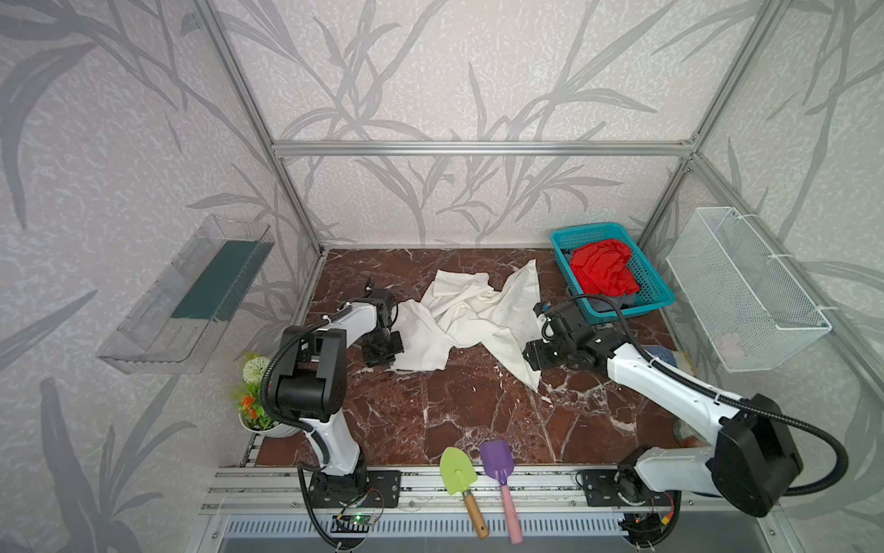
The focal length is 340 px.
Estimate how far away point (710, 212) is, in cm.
82.7
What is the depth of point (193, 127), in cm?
72.0
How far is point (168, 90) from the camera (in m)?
0.660
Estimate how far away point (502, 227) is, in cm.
123.3
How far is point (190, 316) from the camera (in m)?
0.653
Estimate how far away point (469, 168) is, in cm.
105.3
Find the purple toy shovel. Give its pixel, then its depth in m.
(497, 455), 0.790 m
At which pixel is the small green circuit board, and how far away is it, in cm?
(352, 523), 72.1 cm
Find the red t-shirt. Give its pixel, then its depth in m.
(600, 269), 1.031 m
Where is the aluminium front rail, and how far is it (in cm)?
(226, 490), 76.3 cm
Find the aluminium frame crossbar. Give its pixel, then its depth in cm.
(660, 149), 97.4 cm
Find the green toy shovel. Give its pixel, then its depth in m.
(458, 476), 0.763 m
